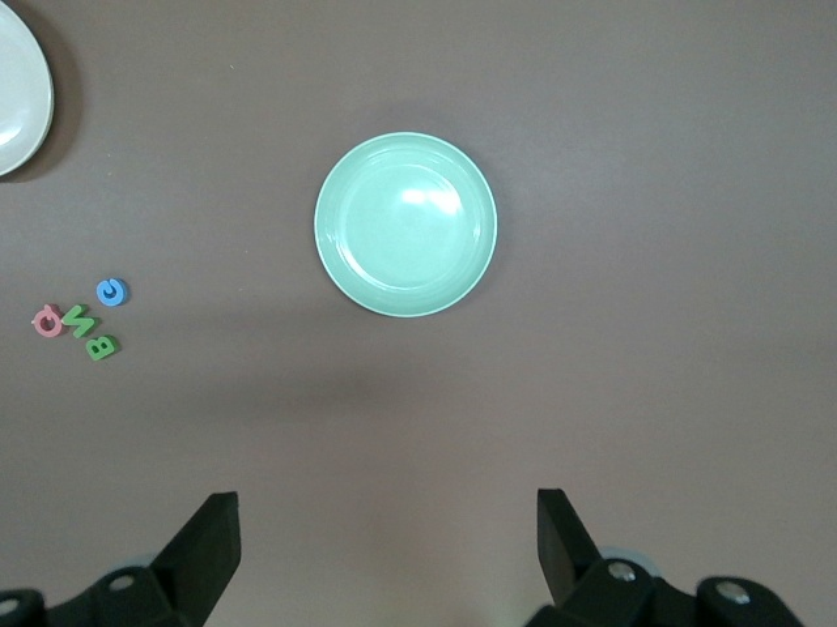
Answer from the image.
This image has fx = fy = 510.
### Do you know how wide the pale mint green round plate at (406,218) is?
Approximately 0.196 m.

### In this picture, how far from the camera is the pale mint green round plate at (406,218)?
About 0.565 m from the camera.

